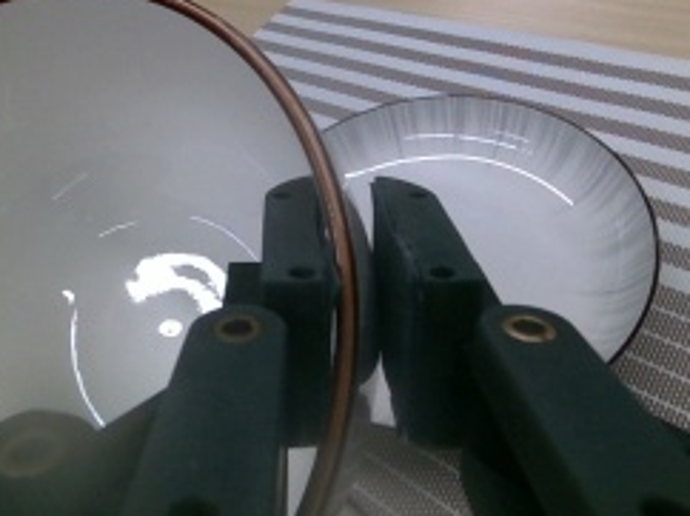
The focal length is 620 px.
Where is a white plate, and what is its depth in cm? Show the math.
Location: (537, 189)
Edges: (358, 114), (656, 278)
Size in the image = √((656 - 358)² + (278 - 114)²) = 340 px
Real size ≈ 16.3 cm
Distance = focal length · real size / size in the image = 620 · 16.3 / 340 = 29.7 cm
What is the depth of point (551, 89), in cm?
35.6
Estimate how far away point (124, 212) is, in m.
0.174
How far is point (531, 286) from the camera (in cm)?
26.8
